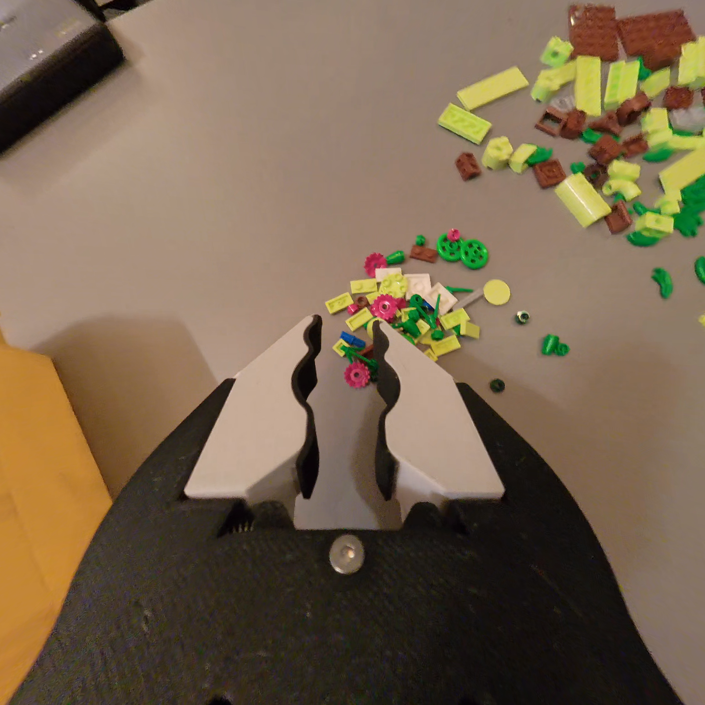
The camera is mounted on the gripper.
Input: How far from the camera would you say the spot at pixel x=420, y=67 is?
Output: 0.218 m.
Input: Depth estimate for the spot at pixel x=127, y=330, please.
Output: 0.185 m.
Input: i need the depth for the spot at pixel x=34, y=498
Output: 0.125 m.
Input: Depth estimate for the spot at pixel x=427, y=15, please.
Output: 0.227 m.
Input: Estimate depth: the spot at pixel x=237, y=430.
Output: 0.078 m.
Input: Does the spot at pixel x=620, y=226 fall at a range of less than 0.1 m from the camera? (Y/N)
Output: N.
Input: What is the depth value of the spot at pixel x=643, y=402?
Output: 0.171 m.
